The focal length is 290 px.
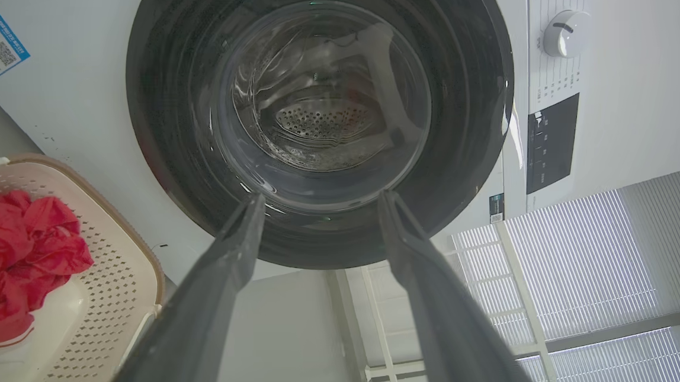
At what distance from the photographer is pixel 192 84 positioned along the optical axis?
0.372 metres

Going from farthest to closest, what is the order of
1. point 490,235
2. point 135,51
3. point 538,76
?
point 490,235, point 538,76, point 135,51

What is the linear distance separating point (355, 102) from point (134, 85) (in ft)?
1.014

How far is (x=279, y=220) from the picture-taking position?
1.575ft

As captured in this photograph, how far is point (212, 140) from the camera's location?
424 millimetres

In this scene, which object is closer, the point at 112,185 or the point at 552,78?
the point at 552,78

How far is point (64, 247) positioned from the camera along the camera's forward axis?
40.0cm

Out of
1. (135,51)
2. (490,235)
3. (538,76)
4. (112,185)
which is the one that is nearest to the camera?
(135,51)

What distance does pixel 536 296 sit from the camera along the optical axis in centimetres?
173.9

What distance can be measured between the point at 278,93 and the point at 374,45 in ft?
0.550

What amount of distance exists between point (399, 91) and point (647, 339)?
214.0 cm

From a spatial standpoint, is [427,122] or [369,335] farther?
[369,335]

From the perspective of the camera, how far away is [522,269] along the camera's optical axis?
176.1cm

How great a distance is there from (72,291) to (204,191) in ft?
0.974

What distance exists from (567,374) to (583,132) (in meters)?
1.853

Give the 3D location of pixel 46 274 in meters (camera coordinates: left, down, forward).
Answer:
(0.425, 0.122, 0.390)

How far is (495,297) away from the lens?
5.900 ft

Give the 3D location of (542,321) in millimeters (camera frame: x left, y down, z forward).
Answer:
(-1179, 760, 1730)

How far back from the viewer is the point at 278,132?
50.0cm

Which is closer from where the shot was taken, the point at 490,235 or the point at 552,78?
the point at 552,78

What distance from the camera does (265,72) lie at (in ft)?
1.412

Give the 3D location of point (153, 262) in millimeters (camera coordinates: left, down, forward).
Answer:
(315, 122, 478)

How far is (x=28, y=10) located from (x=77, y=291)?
0.433 m
